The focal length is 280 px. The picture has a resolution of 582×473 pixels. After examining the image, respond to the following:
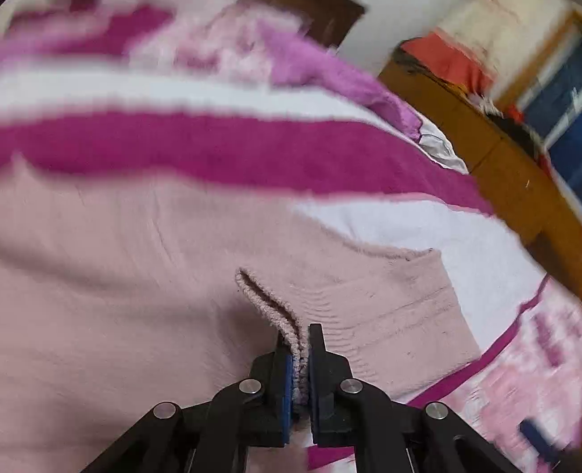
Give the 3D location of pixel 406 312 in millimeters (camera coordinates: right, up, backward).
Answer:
(86, -55, -186)

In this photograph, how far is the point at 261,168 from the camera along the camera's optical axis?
24.4 centimetres

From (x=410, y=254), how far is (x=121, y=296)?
0.223m

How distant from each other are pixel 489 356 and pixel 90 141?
40.5cm

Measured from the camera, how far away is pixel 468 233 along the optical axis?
0.307 m

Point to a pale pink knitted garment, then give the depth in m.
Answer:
[98, 252], 0.124 m

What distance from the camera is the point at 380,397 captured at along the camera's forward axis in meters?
0.067

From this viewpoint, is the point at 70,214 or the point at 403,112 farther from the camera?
the point at 403,112

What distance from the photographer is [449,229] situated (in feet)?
0.907

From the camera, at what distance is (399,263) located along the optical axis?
21.7 centimetres

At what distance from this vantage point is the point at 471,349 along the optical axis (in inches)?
7.20

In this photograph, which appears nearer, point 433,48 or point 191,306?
point 191,306

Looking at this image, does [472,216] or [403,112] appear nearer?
[472,216]

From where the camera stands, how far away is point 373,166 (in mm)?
308

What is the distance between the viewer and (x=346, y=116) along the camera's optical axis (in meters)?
0.390

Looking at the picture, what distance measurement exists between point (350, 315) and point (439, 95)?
1.861 meters

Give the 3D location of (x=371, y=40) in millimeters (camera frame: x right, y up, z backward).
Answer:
(561, 1443, -1566)

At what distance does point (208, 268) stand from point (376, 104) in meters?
0.499
